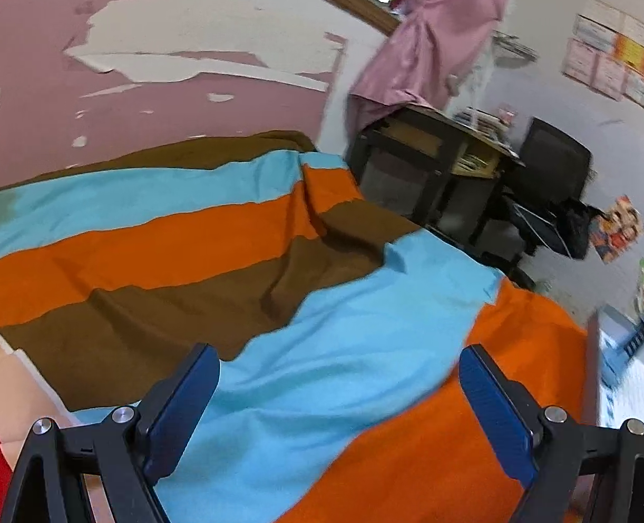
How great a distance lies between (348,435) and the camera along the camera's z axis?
198 millimetres

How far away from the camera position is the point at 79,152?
18.60 inches

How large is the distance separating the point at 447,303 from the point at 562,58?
1977 mm

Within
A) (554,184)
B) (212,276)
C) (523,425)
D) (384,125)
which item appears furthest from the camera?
(554,184)

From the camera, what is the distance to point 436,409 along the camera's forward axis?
7.95 inches

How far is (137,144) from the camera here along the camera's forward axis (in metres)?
0.559

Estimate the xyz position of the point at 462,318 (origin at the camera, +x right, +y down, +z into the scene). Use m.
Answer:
(0.167, 0.069, 0.358)

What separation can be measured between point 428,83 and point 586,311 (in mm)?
1616

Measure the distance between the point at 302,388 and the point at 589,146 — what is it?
6.587ft

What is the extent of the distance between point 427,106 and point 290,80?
419 mm

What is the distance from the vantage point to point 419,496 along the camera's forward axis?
0.150 m

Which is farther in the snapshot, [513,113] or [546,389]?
[513,113]

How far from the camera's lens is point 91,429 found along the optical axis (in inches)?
2.29

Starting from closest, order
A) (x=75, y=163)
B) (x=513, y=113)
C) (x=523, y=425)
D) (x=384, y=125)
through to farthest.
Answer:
(x=523, y=425) < (x=75, y=163) < (x=384, y=125) < (x=513, y=113)

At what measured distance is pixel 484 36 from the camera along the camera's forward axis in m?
1.111

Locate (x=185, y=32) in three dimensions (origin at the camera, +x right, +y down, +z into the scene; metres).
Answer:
(-0.282, -0.458, 0.492)

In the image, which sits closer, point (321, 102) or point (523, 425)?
point (523, 425)

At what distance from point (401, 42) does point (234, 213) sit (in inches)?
32.52

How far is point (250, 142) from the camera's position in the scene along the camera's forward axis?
0.727m

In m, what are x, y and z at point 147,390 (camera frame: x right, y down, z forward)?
(-0.161, 0.117, 0.249)

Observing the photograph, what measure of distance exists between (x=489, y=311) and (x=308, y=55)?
2.468 ft

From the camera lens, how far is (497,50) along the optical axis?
146.7cm

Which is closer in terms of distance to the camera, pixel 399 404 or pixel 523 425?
pixel 523 425
